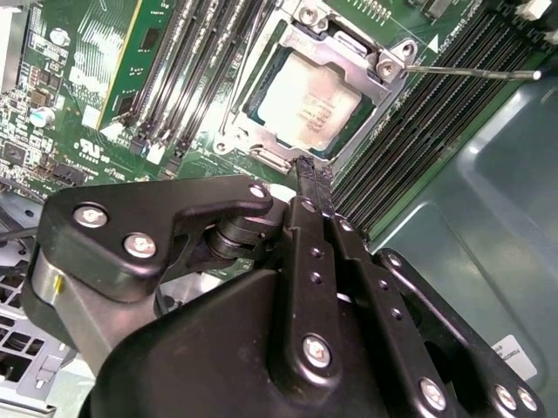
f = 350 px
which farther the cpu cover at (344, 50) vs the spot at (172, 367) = cpu cover at (344, 50)
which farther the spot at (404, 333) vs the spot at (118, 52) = spot at (118, 52)
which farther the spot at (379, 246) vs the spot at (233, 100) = spot at (379, 246)
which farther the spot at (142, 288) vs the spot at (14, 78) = spot at (14, 78)
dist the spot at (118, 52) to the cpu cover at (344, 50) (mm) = 111
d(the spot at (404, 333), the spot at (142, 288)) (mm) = 58
